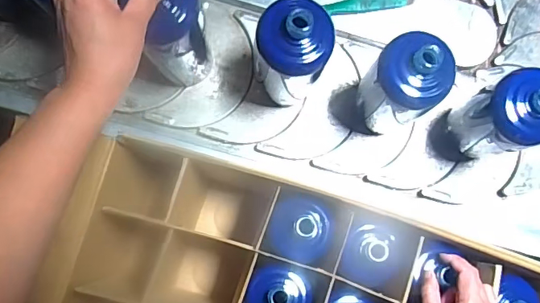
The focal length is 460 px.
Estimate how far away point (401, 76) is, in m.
0.49
